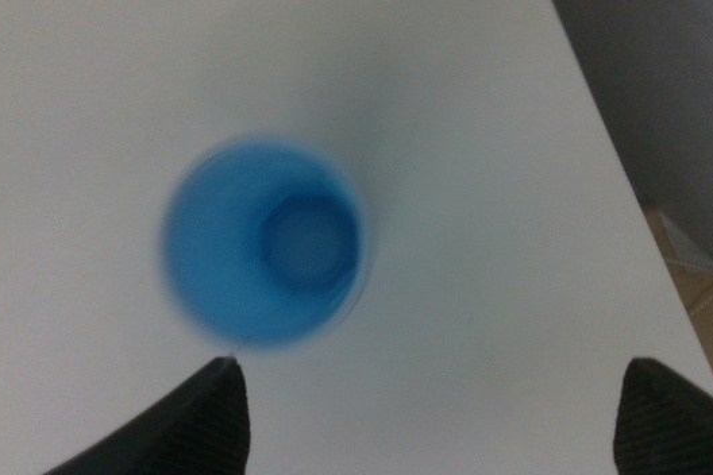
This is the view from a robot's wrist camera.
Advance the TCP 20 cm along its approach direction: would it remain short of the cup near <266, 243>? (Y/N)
N.
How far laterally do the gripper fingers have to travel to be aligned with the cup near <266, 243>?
Left: 6 cm.
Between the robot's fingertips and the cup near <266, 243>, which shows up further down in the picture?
The robot's fingertips.
